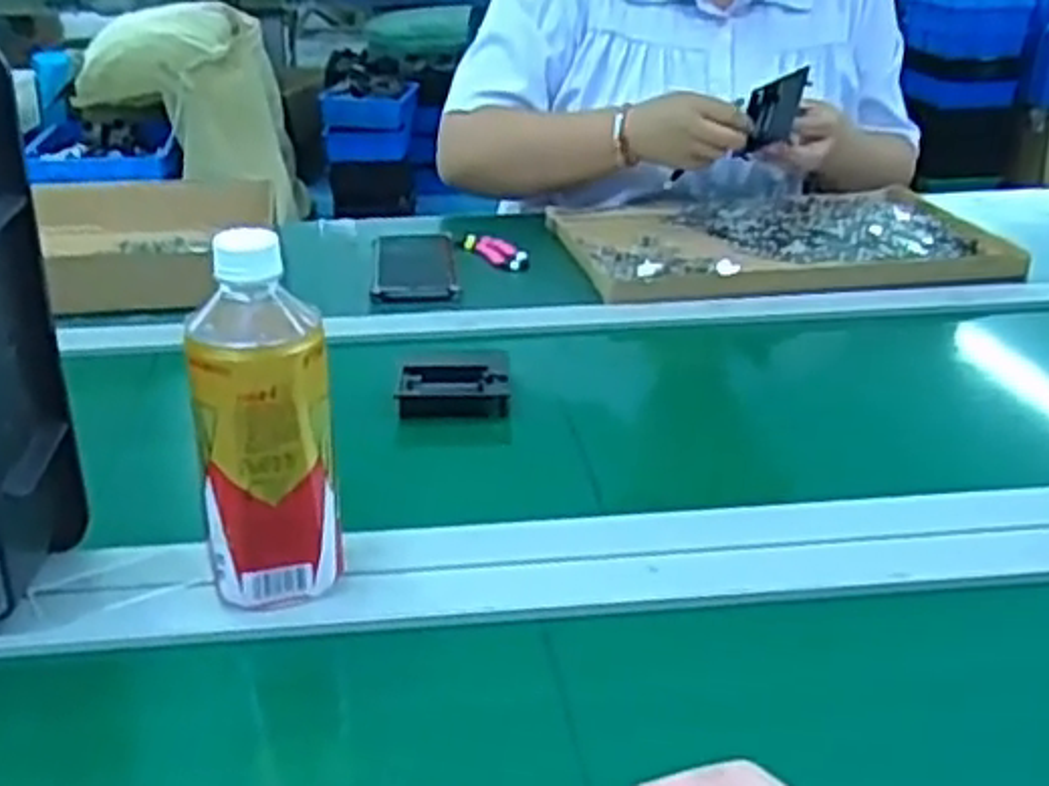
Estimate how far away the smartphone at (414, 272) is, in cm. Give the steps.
Opposite edges: (370, 289), (458, 289)
Actual size parallel to the image plane ~ 8.2 cm
Apparent size = 458 - 370 = 88 px
Focal length ~ 1130 px
Depth = focal length * actual size / apparent size = 1130 * 8.2 / 88 = 105.3 cm
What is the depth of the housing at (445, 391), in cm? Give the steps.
Opposite edges: (394, 395), (510, 394)
Actual size parallel to the image plane ~ 8.1 cm
Apparent size = sqrt((510 - 394)**2 + (395 - 394)**2) = 116 px
Depth = focal length * actual size / apparent size = 1130 * 8.1 / 116 = 78.9 cm
